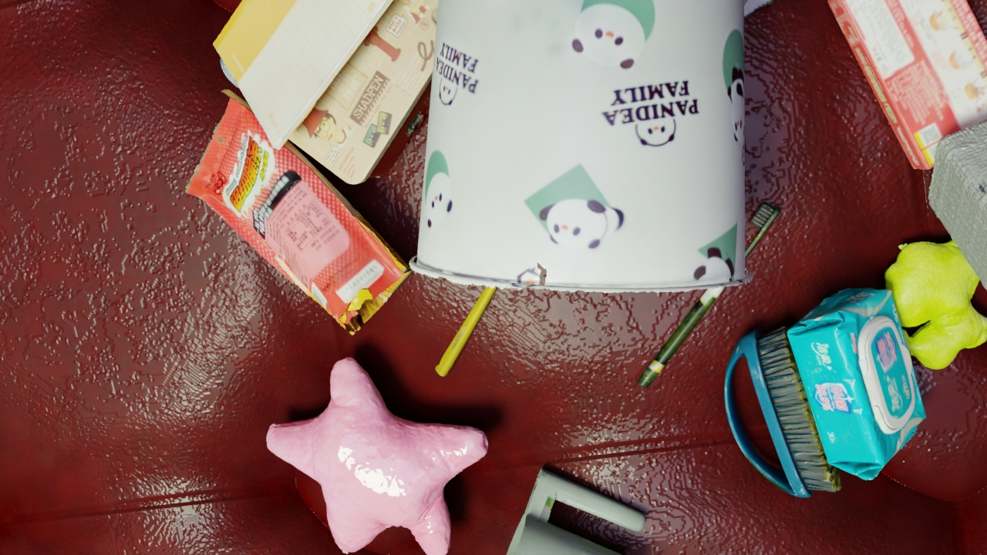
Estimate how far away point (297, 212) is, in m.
0.571
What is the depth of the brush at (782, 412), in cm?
57.8
